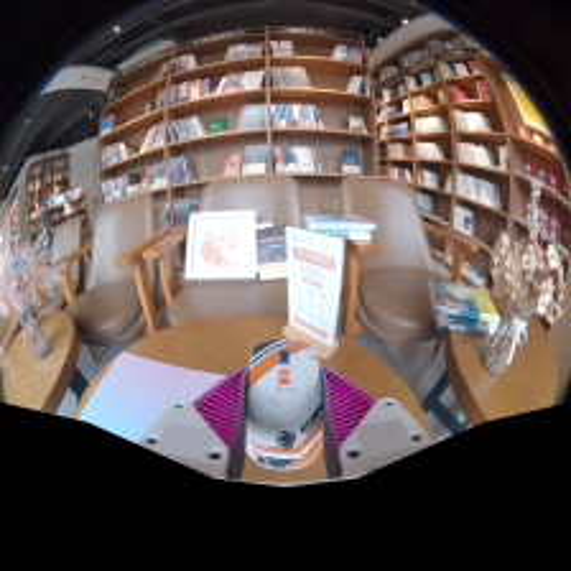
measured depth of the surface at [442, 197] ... 2.0 m.
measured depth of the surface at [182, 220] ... 1.7 m.
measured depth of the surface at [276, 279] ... 0.9 m.
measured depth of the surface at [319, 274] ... 0.3 m.
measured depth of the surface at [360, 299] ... 0.8 m.
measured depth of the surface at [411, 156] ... 2.3 m.
